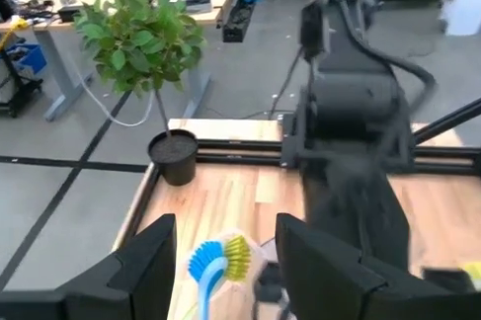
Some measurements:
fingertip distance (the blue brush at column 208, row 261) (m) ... 0.36
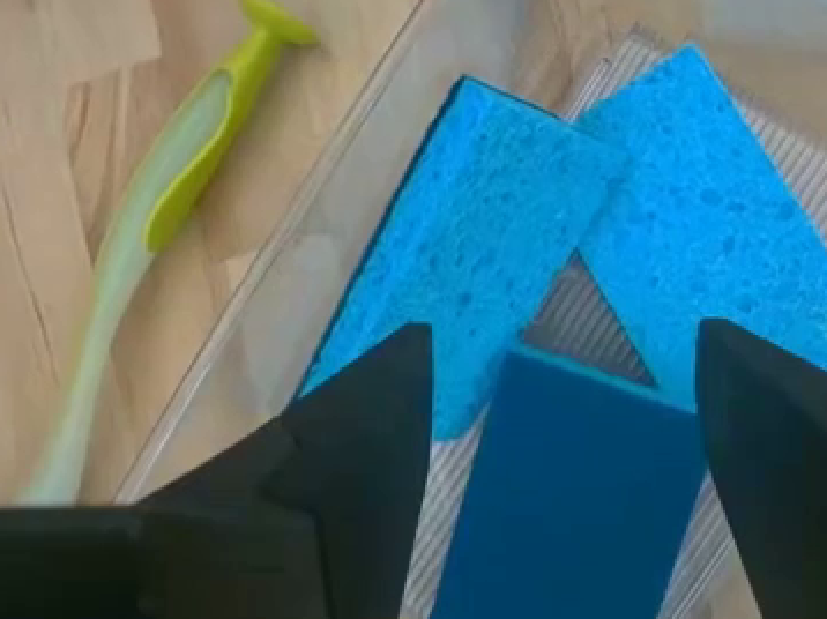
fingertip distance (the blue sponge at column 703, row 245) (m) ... 0.12
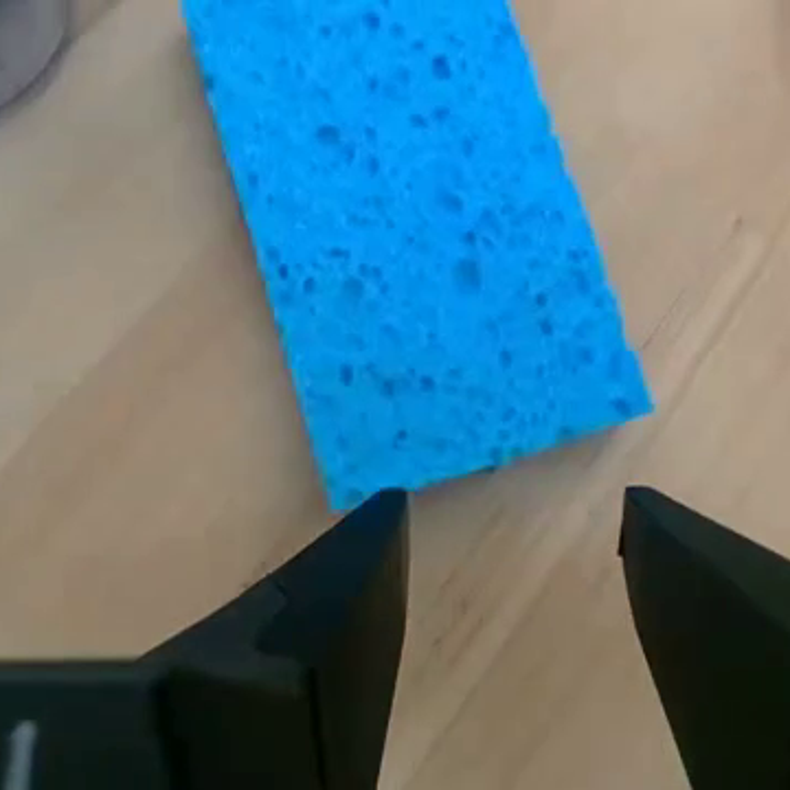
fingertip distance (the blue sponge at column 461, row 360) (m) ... 0.04
